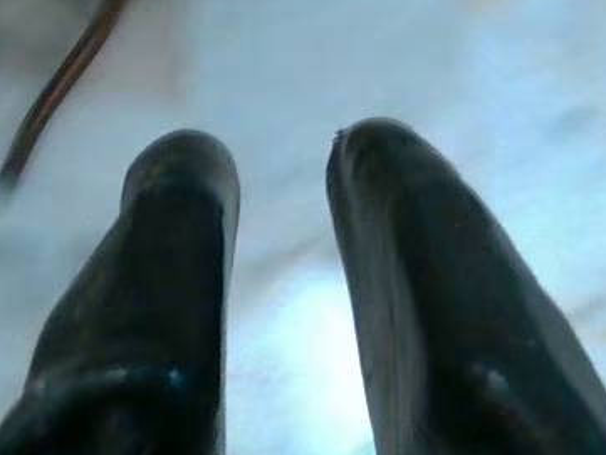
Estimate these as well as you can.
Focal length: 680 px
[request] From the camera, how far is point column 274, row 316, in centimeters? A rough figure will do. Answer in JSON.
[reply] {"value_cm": 79}
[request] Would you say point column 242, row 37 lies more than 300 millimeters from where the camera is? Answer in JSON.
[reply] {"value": true}
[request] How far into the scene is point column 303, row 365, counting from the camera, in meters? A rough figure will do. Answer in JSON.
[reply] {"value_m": 0.76}
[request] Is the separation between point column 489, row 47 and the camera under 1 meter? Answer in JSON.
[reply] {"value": true}
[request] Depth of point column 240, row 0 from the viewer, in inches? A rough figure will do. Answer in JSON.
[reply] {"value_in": 34}
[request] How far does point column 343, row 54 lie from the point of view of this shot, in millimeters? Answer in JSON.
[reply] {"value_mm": 869}
